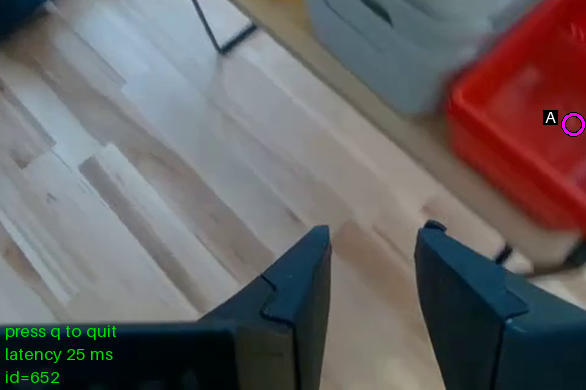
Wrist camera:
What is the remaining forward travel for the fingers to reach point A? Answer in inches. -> 7.0 inches
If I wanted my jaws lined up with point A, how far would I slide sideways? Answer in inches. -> 6.2 inches right
